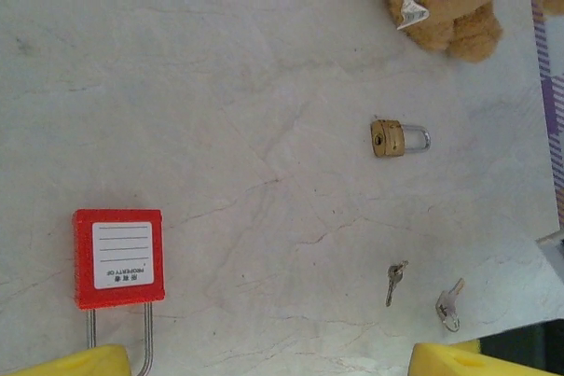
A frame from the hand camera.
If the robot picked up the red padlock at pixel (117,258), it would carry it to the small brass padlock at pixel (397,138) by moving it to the right in the frame.
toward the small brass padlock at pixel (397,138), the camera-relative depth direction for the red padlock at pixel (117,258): farther
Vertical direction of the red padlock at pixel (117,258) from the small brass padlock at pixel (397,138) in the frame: down
